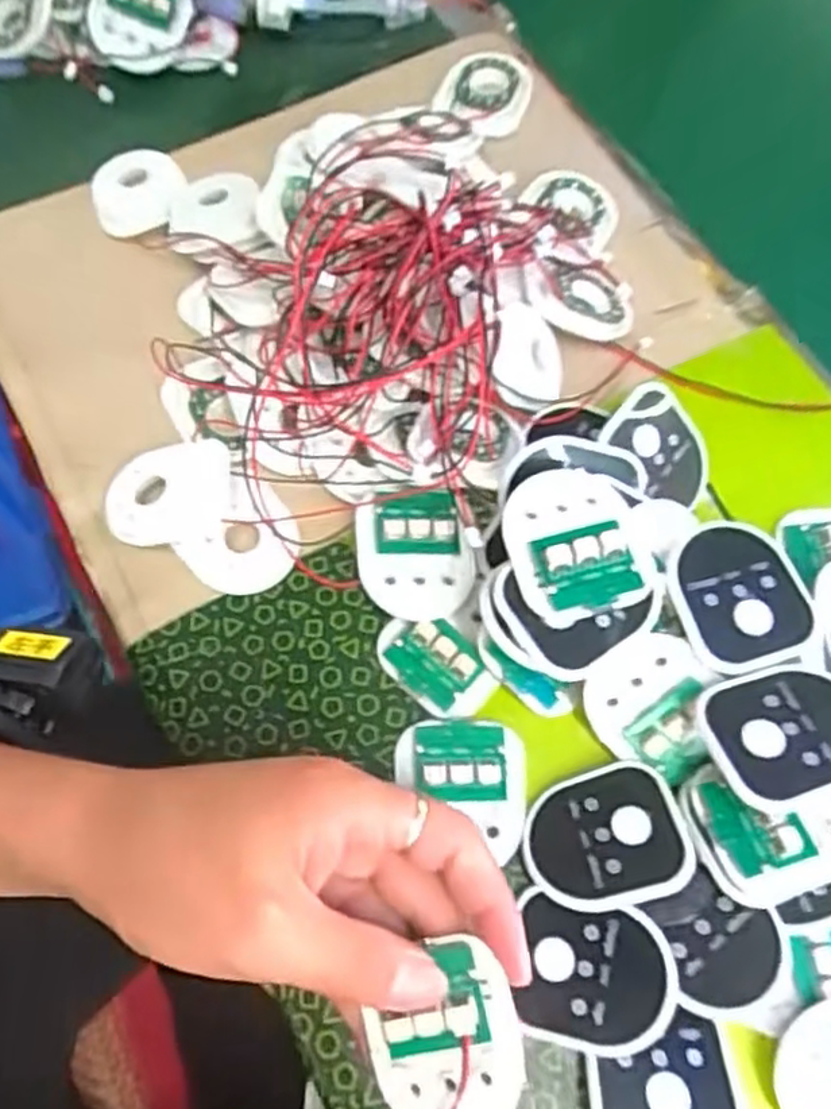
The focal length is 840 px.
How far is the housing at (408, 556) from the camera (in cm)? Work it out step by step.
Edge pixels: (415, 493), (415, 621)
True size ≈ 5.3 cm
Size in the image = 621 − 493 = 128 px
Distance from the camera = focal length × true size / size in the image = 840 × 5.3 / 128 = 34.8 cm
